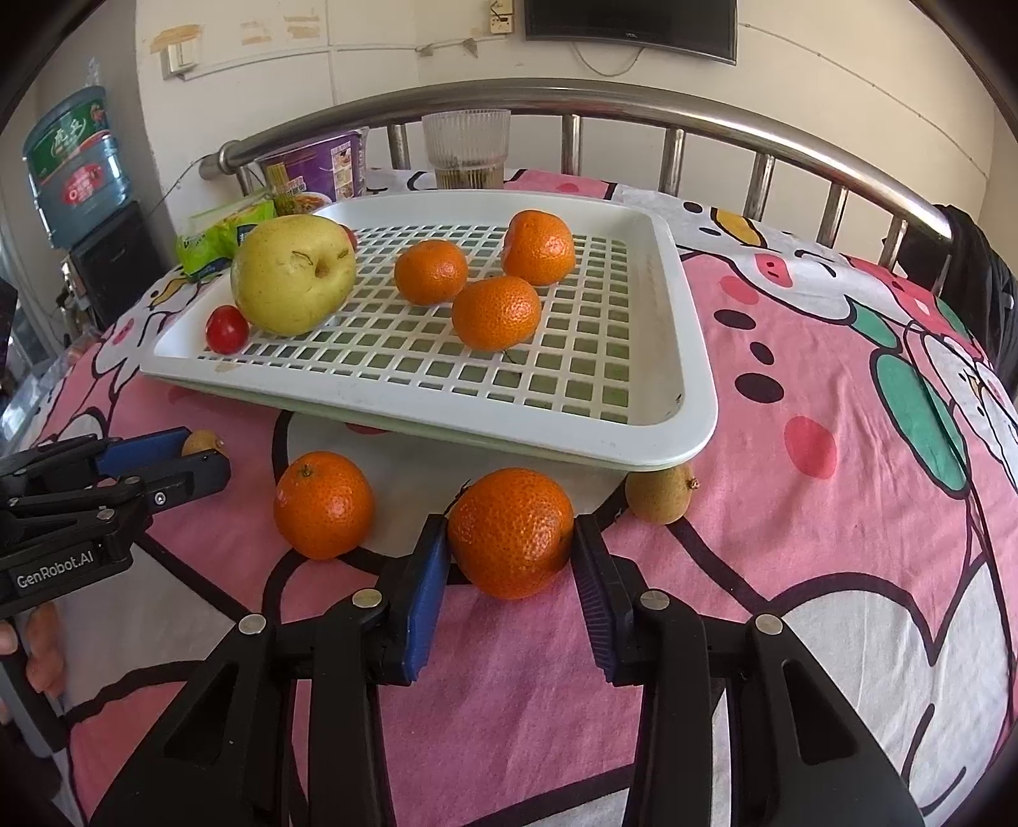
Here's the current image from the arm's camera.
Suppose the image is mirrored top-to-bottom; is the big yellow-green pear at (x=292, y=273) then positioned lower in it than the tangerine at (x=513, y=531)?
Answer: Yes
If you tore the picture into two strips with a vertical tear separating the tangerine at (x=513, y=531) from the big yellow-green pear at (x=292, y=273), which strip would the big yellow-green pear at (x=292, y=273) be on, the right or left strip?
Answer: Left
Filling the blank in 'the big yellow-green pear at (x=292, y=273) is to the ___ of the tangerine at (x=513, y=531)', which word makes it false, left or right?
Answer: Right
Suppose the tangerine at (x=513, y=531) and the big yellow-green pear at (x=292, y=273) traded spots. Would the tangerine at (x=513, y=531) then be nearer the camera than the big yellow-green pear at (x=292, y=273)?
Answer: No
